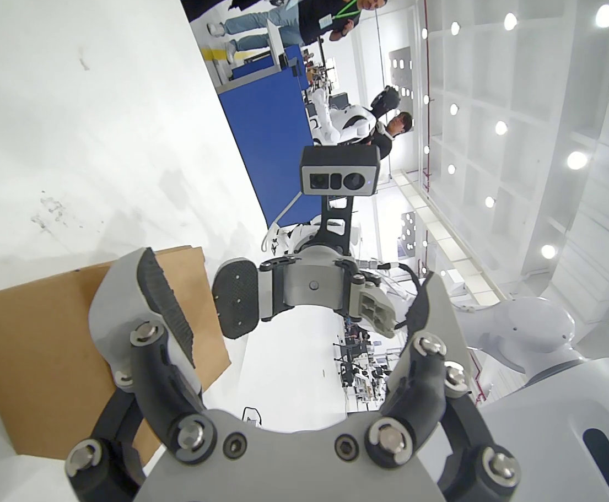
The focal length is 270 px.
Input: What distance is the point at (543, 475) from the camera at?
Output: Depth: 27.7 cm.
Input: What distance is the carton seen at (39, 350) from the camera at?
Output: Depth: 9.5 cm.
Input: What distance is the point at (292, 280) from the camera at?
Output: Depth: 22.7 cm.
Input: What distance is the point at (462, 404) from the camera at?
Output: Depth: 7.5 cm.
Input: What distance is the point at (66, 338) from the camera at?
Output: Depth: 9.3 cm.
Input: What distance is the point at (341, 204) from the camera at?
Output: Depth: 30.7 cm.
